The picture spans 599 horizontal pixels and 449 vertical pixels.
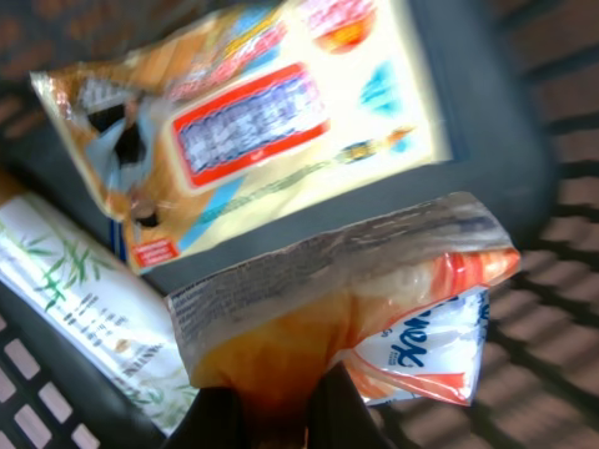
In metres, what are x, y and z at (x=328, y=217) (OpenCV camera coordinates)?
(0.019, -0.005, 0.274)

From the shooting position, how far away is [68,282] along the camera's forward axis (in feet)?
0.737

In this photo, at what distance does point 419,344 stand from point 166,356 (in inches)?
7.44

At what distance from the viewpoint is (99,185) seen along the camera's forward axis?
0.227 meters

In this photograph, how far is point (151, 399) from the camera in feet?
0.845

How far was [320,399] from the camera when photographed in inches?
2.88

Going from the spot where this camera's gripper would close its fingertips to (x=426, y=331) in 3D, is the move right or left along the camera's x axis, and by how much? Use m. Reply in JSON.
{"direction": "right", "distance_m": 0.041}

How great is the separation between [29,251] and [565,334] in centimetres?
28.2

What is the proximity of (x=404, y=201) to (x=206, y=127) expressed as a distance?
0.138m

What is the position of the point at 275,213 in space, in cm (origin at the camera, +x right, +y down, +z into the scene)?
(-1.6, -0.7, 25.7)

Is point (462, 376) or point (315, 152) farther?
point (315, 152)

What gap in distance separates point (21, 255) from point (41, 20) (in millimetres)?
125

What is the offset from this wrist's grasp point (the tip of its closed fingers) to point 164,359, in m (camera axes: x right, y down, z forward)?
(-0.079, 0.052, 0.156)

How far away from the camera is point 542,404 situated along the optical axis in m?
0.177

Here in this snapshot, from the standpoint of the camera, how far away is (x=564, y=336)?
7.92 inches

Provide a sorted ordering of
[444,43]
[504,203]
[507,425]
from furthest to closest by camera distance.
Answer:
[504,203], [444,43], [507,425]

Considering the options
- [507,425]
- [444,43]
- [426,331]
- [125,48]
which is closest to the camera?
[426,331]

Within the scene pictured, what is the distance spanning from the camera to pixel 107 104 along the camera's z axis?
20.8 cm

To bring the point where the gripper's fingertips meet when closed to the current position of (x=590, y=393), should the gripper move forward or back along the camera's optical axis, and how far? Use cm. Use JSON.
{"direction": "forward", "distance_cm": 7.6}

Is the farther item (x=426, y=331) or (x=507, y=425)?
(x=507, y=425)

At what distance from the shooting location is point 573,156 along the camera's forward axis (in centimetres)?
25.8

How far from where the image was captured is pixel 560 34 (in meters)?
0.221

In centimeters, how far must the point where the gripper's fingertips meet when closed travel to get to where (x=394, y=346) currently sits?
3.7

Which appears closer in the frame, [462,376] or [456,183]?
[462,376]

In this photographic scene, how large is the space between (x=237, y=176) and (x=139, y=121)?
0.208 feet

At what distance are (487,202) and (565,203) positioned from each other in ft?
0.149

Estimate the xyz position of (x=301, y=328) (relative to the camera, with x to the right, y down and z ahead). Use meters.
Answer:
(0.000, 0.021, 0.081)
